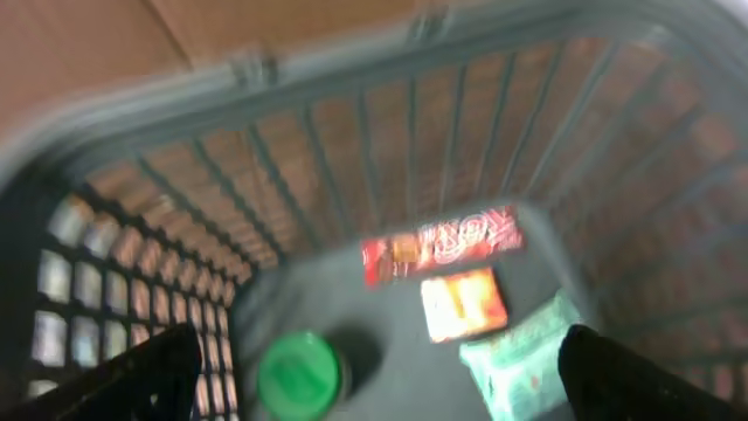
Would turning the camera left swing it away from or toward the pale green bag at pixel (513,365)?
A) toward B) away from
B

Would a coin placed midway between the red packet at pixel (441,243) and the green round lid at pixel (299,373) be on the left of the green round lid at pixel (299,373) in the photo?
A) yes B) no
B

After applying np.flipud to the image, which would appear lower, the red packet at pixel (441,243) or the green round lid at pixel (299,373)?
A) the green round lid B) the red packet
B

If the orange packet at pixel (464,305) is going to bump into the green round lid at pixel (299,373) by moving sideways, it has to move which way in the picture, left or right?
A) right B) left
B

